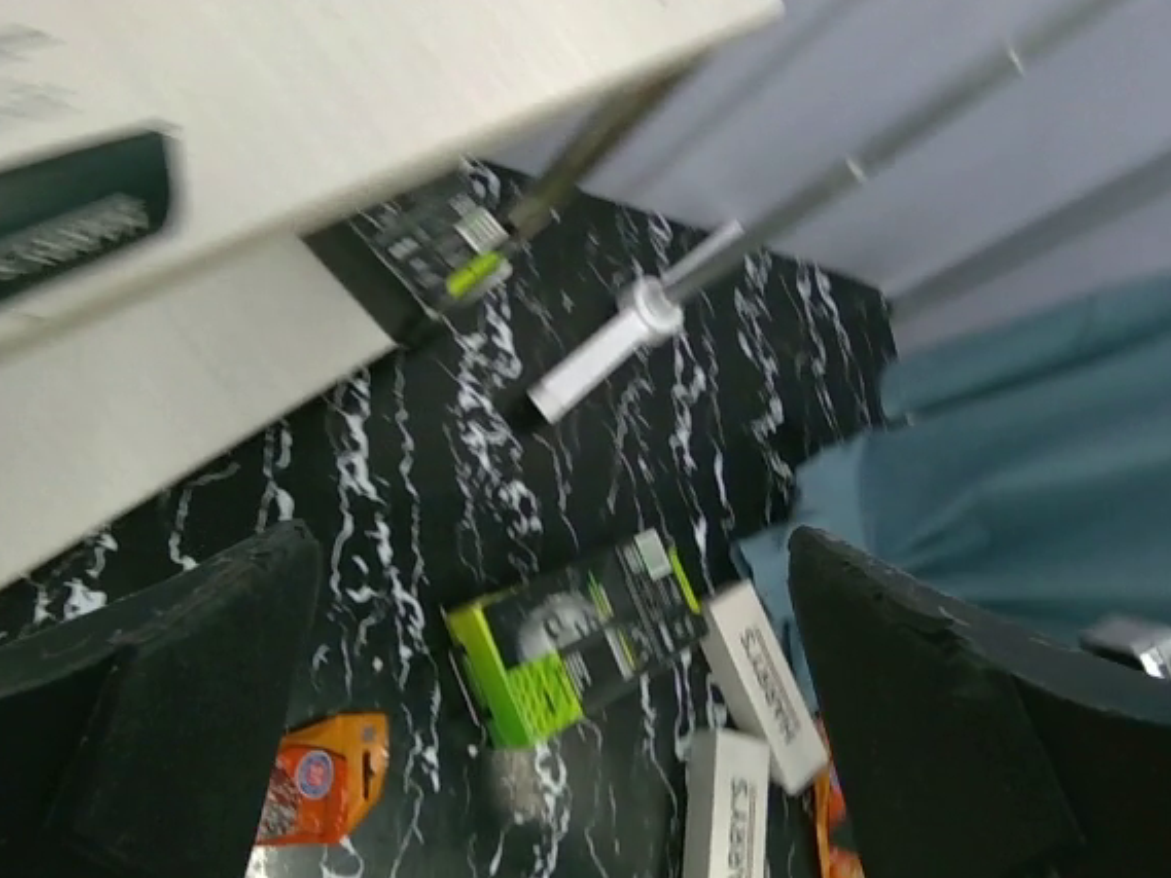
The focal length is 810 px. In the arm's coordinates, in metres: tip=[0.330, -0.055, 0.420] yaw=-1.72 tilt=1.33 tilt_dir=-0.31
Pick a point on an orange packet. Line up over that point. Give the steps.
Orange packet: pixel (326, 786)
Where the gripper would land: (189, 710)
Offset right in the picture ≈ 0.079 m
Offset up in the picture ≈ -0.040 m
Picture right, in the arm's axes = (cos(yaw), sin(yaw)) = (cos(-1.72), sin(-1.72)) = (-0.149, -0.989)
Picture up, in the arm's axes = (-sin(yaw), cos(yaw)) = (0.989, -0.149)
Move = offset right * picture right + offset up * picture up = 0.079 * (-0.149, -0.989) + (-0.040) * (0.989, -0.149) = (-0.051, -0.072) m
New position = tip + move = (0.330, -0.055) + (-0.051, -0.072) = (0.279, -0.127) m
Length of the move = sqrt((-0.051)^2 + (-0.072)^2) = 0.088 m
Already lined up (within 0.02 m)? 0.088 >= 0.02, so no
